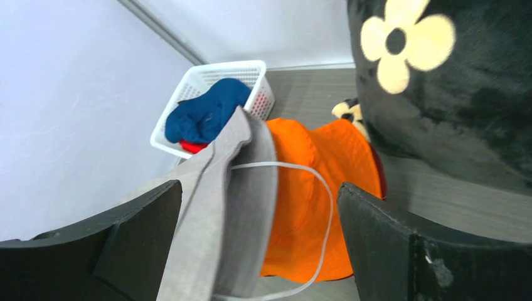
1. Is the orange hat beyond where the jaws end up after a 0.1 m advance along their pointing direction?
yes
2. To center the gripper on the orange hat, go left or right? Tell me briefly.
Hmm, right.
